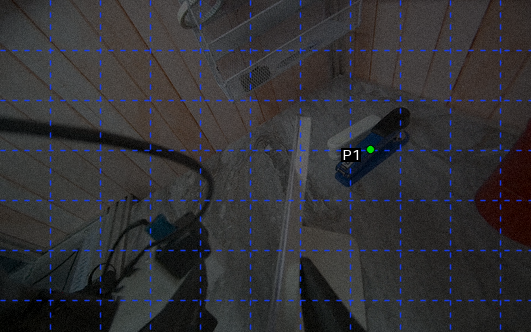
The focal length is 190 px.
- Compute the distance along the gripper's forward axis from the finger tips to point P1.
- About 22.6 centimeters
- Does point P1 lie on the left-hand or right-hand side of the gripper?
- Right
